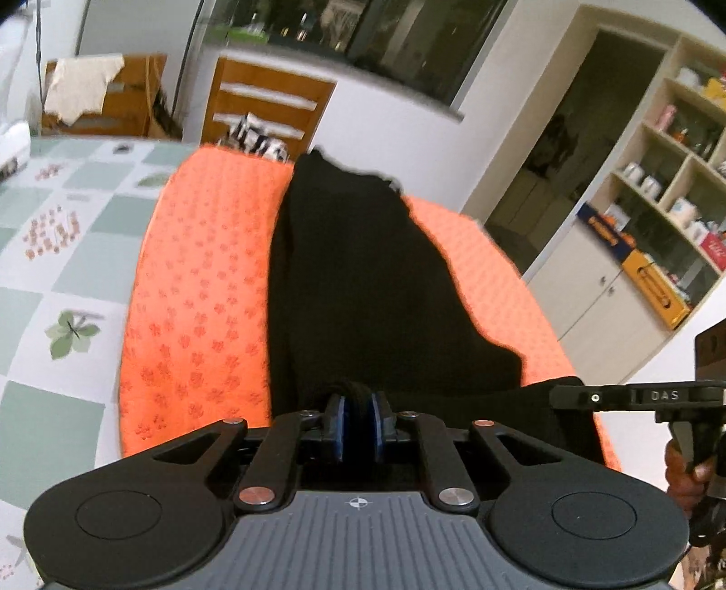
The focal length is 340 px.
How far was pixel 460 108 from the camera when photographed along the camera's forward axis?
5.635ft

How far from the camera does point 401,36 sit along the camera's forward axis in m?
1.409

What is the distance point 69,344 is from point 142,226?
180 mm

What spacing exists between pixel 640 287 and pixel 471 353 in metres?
1.289

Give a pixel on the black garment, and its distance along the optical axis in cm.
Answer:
[363, 282], 34.8 cm

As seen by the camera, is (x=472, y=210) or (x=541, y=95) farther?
(x=472, y=210)

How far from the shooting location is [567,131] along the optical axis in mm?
2653

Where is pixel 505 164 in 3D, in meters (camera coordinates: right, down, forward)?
(1.027, -1.035, 2.024)

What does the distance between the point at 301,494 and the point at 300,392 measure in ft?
0.598

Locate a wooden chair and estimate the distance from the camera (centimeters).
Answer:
(132, 100), 68.8 centimeters

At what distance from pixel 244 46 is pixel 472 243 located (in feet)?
5.188

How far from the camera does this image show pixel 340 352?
0.906ft

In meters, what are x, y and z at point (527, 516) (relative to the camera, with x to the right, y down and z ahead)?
(0.032, 0.038, 0.050)

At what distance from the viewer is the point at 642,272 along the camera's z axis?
1042 mm

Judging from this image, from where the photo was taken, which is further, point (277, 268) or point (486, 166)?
point (486, 166)

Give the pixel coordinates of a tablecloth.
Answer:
(59,253)

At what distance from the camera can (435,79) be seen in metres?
1.616

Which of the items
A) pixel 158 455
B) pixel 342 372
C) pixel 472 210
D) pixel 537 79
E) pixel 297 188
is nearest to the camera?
pixel 158 455

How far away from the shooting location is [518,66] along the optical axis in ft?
4.915

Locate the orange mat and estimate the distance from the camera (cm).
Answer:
(199, 290), 29.9 cm

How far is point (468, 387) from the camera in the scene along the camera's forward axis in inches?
11.93
